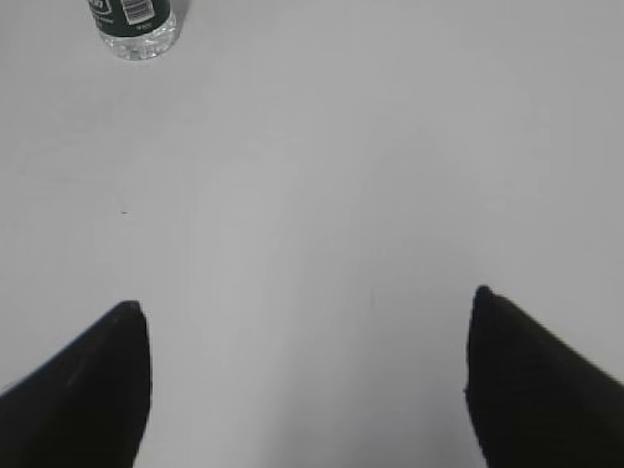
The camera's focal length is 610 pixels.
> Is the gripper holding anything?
No, nothing is held.
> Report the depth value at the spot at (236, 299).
37.6 cm
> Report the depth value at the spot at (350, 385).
34.9 cm
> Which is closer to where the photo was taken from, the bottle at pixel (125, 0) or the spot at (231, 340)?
The spot at (231, 340)
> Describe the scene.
A plain, pale grey surface fills most of the view. The lower part of a clear bottle with a dark green label and a barcode shows at the top left, cut off by the edge of the photo. Two dark, blurry gripper fingers reach in from the bottom corners.
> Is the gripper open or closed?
The gripper is open, with its two fingers spread wide apart.
